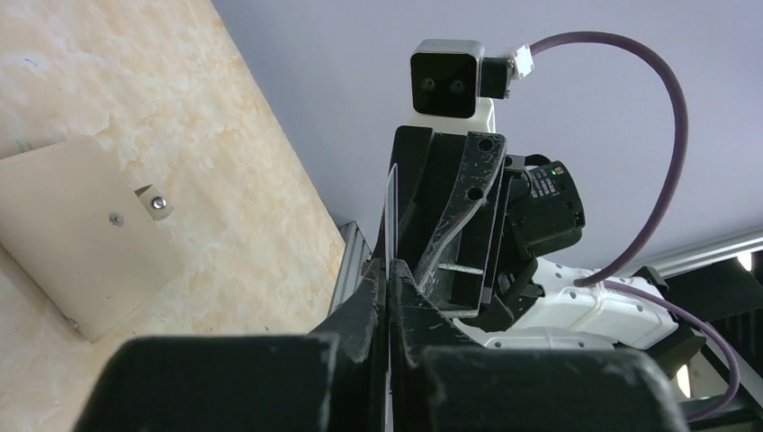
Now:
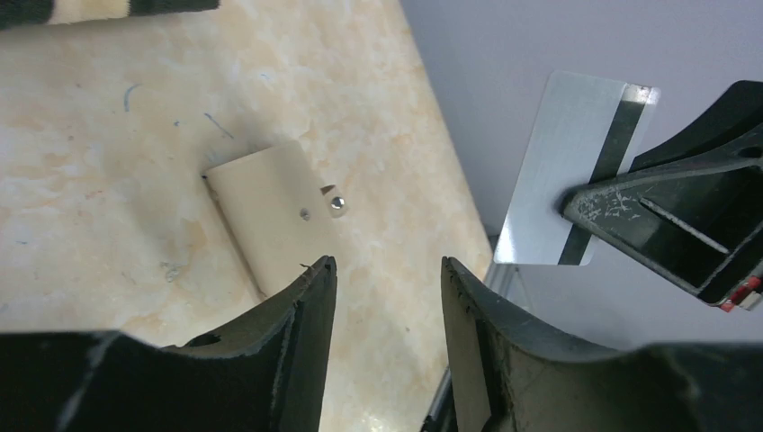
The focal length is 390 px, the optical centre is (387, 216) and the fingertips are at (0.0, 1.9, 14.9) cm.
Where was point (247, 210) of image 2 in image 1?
[27, 221]
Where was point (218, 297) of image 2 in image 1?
[2, 335]
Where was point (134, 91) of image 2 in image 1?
out of view
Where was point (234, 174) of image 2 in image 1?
[3, 178]
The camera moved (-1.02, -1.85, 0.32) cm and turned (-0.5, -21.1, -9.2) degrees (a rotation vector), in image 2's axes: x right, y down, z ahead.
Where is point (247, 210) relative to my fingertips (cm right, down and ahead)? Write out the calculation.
Same point in image 1: (27, 221)
Lens distortion: small
With the camera's turn undone = (27, 221) rotated by (0.5, 21.1, 9.2) degrees = (235, 181)
Disparity in y = 181 - 210 = -29 px
Pixels from centre = 181 - 216 = -35 px
Depth = (focal length · move down - pixels from centre · move ahead) / disparity = (390 · (-1.85) - (-35) · 0.32) / (-29) = (-721.5 - (-11.2)) / (-29) = -710.3 / (-29) = 24.5 cm
Right of the camera = (x - centre x) · depth / focal length = (247 - 387) · 24.5 / 390 = -8.8 cm
Down from the camera = (y - centre y) · depth / focal length = (210 - 216) · 24.5 / 390 = -0.4 cm
Offset = (right, down, depth) - fingertips = (-8.8, -0.4, 24.5) - (0.0, 1.9, 14.9) = (-8.8, -2.3, 9.6) cm
If I closed now, would that point be between the fingertips? no
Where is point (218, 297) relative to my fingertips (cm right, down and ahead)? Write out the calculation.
Same point in image 1: (2, 335)
Lens distortion: small
With the camera's turn undone = (2, 335) rotated by (0.5, 21.1, 9.2) degrees = (208, 266)
Disparity in y = 266 - 297 = -31 px
Pixels from centre = 266 - 216 = 50 px
Depth = (focal length · move down - pixels from centre · move ahead) / disparity = (390 · (-1.85) - 50 · 0.32) / (-31) = (-721.5 - 16) / (-31) = -737.5 / (-31) = 23.8 cm
Right of the camera = (x - centre x) · depth / focal length = (218 - 387) · 23.8 / 390 = -10.3 cm
Down from the camera = (y - centre y) · depth / focal length = (297 - 216) · 23.8 / 390 = 4.9 cm
Offset = (right, down, depth) - fingertips = (-10.3, 4.9, 23.8) - (0.0, 1.9, 14.9) = (-10.3, 3.0, 8.9) cm
If I closed now, would that point be between the fingertips? no
